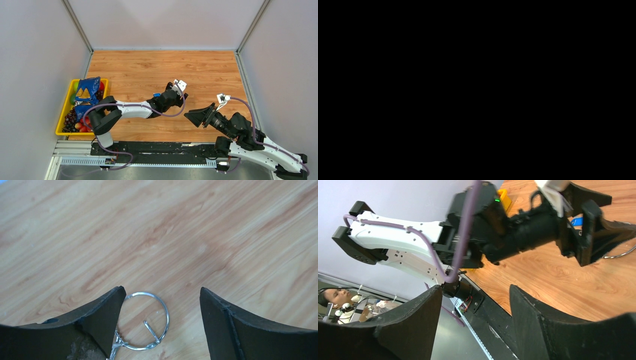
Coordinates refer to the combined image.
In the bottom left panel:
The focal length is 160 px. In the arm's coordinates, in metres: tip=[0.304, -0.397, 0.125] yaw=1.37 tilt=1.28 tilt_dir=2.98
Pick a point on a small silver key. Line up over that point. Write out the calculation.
Small silver key: at (151, 329)
Spot straight below the gripper: (167, 308)
Offset right in the picture ≈ -0.024 m
Offset up in the picture ≈ -0.029 m
Picture right, in the arm's axes = (cos(yaw), sin(yaw)) = (cos(1.37), sin(1.37)) = (0.199, 0.980)
Picture up, in the arm's axes = (-sin(yaw), cos(yaw)) = (-0.980, 0.199)
Move = offset right · picture right + offset up · picture up = -0.024 · (0.199, 0.980) + (-0.029) · (-0.980, 0.199) = (0.024, -0.029) m
New position = tip + move = (0.304, -0.397) + (0.024, -0.029) = (0.328, -0.426) m
Distance to move = √(0.024² + (-0.029)²) = 0.038 m
Lined up before the move (within 0.02 m)? 0.038 ≥ 0.02, so no
